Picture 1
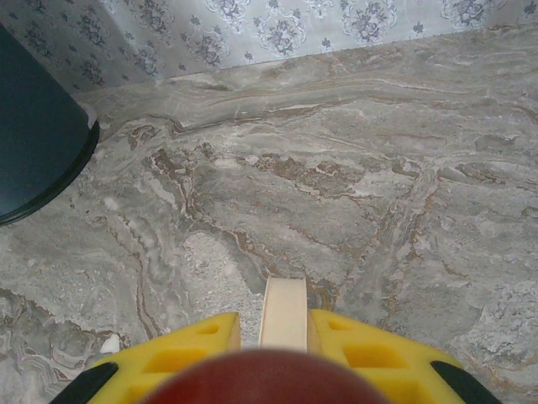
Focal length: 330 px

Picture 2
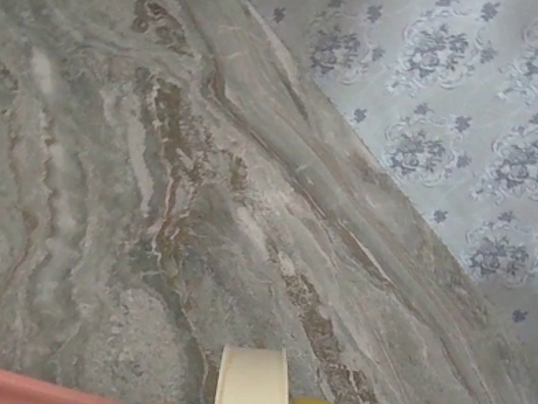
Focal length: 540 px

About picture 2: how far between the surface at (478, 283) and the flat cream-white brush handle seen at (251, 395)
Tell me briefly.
It comes to 45.8 cm.

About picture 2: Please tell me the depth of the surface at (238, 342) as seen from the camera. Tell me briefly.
Depth: 29.1 cm.

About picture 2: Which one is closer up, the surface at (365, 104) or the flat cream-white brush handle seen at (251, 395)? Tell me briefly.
The closer one is the flat cream-white brush handle seen at (251, 395).

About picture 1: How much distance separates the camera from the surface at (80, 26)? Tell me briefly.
Roughly 49.7 cm from the viewpoint.

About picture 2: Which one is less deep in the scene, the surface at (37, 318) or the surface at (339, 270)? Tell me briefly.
The surface at (37, 318) is closer to the camera.

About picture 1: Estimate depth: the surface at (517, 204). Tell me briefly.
That's 26.5 cm.

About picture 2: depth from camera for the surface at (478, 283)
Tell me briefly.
The depth is 50.4 cm.

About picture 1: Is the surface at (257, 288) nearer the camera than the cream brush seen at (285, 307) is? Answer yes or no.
no

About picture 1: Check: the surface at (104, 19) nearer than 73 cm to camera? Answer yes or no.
yes

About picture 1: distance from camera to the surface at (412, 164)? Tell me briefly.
Somewhere near 31.5 cm.

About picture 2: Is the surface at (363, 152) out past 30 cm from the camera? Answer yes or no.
yes

